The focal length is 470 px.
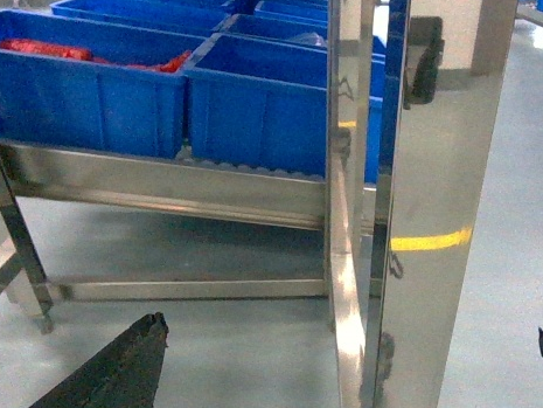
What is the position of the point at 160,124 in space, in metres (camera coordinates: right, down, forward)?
(-0.202, -0.145, 0.883)

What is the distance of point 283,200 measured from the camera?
89.6cm

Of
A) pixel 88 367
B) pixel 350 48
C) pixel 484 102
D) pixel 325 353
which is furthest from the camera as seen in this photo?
pixel 325 353

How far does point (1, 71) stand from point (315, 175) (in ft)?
1.904

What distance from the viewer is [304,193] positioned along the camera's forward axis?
2.905 ft

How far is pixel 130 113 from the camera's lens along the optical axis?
34.43 inches

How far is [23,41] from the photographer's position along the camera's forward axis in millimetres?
1097

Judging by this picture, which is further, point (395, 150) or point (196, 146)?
point (196, 146)

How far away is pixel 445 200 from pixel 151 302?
889 millimetres

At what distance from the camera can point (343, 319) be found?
66.0 cm

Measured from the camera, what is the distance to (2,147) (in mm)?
876

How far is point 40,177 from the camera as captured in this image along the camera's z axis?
2.967ft

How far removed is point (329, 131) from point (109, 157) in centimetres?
41.6

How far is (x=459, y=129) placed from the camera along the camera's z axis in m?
0.181

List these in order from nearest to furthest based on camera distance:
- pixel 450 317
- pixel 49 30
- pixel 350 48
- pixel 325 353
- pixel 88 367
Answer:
pixel 88 367 → pixel 450 317 → pixel 350 48 → pixel 325 353 → pixel 49 30

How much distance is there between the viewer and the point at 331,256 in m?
0.783

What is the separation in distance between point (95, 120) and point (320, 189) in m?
0.431

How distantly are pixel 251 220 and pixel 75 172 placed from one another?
33.5cm

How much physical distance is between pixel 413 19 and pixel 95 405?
152 millimetres

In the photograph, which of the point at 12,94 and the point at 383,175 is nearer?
the point at 383,175

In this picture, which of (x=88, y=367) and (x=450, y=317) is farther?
(x=450, y=317)

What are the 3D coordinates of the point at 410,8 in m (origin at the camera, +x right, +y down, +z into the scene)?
(0.048, -0.068, 0.162)

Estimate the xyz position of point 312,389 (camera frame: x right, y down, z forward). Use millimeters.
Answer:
(70, 319, 786)
